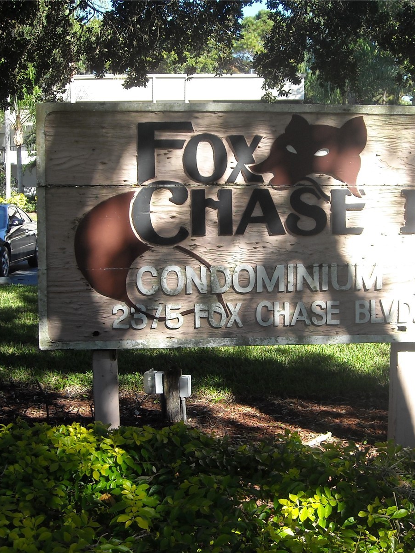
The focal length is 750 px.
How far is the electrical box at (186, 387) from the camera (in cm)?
492.0
